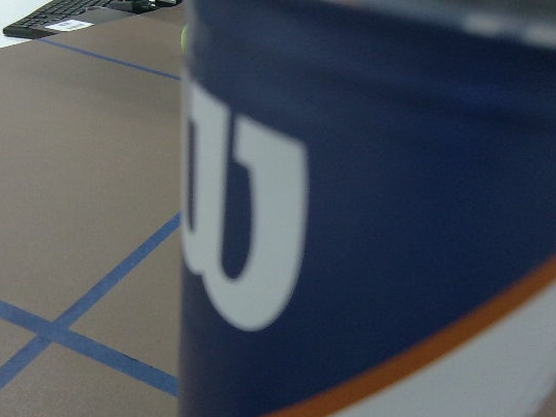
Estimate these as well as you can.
> how much farther is the spot at pixel [27, 45] compared to the spot at pixel [5, 416]
(in cm) Round it.
44 centimetres
> For this image, determine the depth of the spot at pixel [177, 172]. (in cm) Round it.
42 centimetres
> What distance separates the spot at pixel [56, 20] from the spot at pixel [112, 35] in cm? Round it.
44 centimetres
> Compare the depth of the spot at pixel [112, 35] and the spot at pixel [1, 313]; which is closer to the camera?
the spot at pixel [1, 313]
> Find which of the spot at pixel [56, 20] and the spot at pixel [79, 300] lies farther from the camera.
the spot at pixel [56, 20]
> The spot at pixel [177, 172] from the spot at pixel [1, 313], distance in cm? Round it.
19 centimetres
